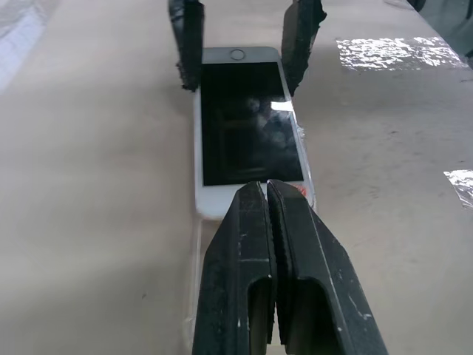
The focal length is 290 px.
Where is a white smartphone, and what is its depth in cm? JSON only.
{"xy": [235, 155], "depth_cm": 15.0}
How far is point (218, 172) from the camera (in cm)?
14.5
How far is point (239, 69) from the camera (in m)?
0.17
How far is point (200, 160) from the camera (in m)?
0.15
